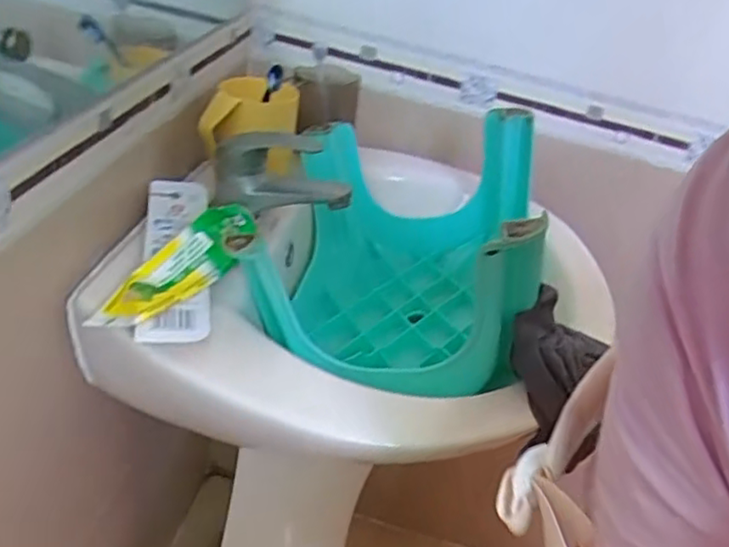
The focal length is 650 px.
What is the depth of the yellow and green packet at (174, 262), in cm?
55.2
